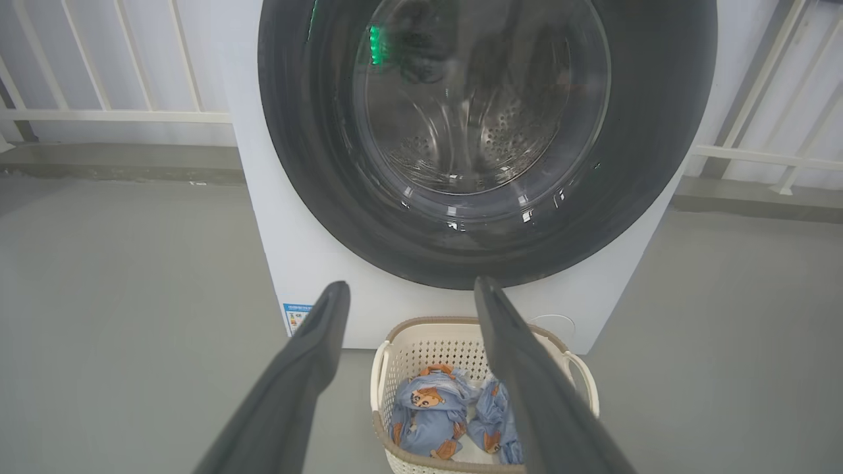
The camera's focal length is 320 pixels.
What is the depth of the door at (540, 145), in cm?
36.9
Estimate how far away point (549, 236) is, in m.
0.44
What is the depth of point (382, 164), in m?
0.44
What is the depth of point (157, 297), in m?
0.74
